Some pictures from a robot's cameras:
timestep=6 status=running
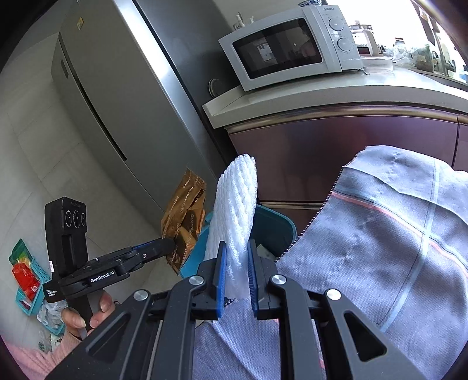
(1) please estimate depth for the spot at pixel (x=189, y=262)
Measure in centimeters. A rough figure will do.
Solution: 35 cm
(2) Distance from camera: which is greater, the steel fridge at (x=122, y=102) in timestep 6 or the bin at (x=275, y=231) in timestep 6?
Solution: the steel fridge
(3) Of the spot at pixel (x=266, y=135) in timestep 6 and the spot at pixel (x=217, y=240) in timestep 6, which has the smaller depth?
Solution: the spot at pixel (x=217, y=240) in timestep 6
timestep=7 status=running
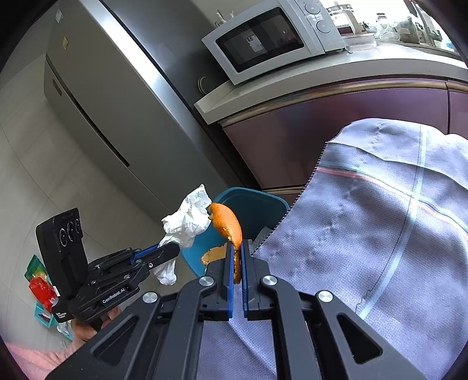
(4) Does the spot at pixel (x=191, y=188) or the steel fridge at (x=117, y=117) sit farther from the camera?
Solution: the spot at pixel (x=191, y=188)
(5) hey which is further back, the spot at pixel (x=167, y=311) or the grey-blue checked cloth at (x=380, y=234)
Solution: the grey-blue checked cloth at (x=380, y=234)
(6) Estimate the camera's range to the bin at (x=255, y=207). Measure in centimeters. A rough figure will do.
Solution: 39 cm
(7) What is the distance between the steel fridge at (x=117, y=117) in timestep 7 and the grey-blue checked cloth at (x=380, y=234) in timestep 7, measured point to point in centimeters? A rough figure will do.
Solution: 79 cm
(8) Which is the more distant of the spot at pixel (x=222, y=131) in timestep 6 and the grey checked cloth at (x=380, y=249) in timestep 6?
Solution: the spot at pixel (x=222, y=131) in timestep 6
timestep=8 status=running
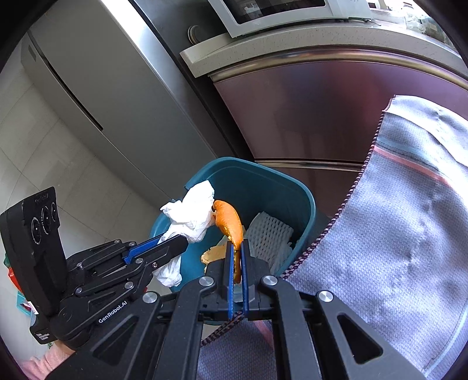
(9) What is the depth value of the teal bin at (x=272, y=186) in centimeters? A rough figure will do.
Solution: 25 cm
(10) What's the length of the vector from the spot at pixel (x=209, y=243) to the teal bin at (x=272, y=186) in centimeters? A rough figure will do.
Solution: 17 cm
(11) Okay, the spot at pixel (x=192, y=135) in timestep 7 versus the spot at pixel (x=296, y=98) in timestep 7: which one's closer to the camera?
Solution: the spot at pixel (x=296, y=98) in timestep 7
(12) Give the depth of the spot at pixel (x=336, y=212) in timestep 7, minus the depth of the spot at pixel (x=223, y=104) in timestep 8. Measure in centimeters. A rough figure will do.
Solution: -32 cm
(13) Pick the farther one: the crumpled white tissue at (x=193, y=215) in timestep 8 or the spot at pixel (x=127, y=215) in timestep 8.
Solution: the spot at pixel (x=127, y=215) in timestep 8
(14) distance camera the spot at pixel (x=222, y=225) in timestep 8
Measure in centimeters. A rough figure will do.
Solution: 14 cm
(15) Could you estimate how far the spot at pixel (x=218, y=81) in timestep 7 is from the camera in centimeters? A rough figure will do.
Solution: 60 cm
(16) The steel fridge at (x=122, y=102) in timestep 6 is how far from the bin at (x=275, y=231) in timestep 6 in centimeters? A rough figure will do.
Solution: 64 cm
